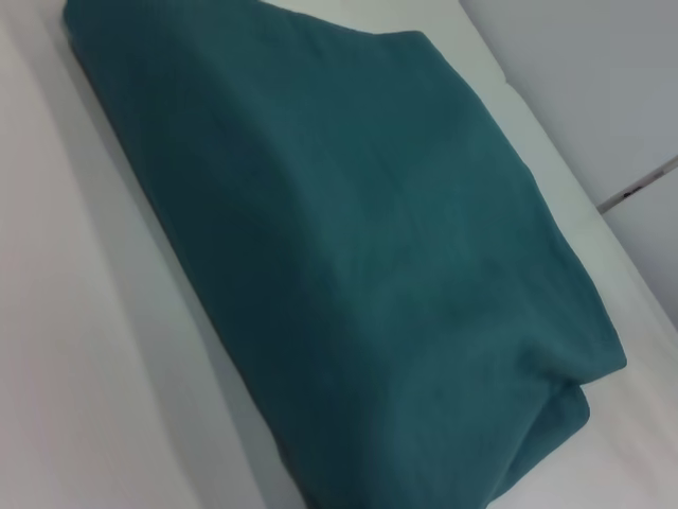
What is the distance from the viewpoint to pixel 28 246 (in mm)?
181

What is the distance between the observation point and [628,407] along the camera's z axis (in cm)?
46.4

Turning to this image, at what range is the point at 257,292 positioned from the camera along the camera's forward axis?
0.21 metres

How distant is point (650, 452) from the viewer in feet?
1.46

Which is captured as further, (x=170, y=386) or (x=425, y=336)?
(x=425, y=336)

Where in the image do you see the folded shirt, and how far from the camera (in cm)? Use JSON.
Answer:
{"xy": [350, 245], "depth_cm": 22.1}

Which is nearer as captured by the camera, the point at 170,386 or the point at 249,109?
the point at 170,386

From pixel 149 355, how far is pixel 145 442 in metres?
0.03

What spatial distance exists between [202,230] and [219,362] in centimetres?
4.3

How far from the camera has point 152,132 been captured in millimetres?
221

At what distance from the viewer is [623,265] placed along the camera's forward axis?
69.2cm

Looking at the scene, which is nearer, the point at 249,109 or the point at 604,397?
the point at 249,109

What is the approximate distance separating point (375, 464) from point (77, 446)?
85 millimetres

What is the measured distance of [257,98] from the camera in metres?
0.23

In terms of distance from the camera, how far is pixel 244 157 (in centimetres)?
21.3

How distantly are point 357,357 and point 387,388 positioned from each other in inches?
0.53

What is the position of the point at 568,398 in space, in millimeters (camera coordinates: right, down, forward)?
(130, 77, 359)

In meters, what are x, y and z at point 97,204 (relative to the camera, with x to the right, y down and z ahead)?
(-0.075, -0.018, 0.207)
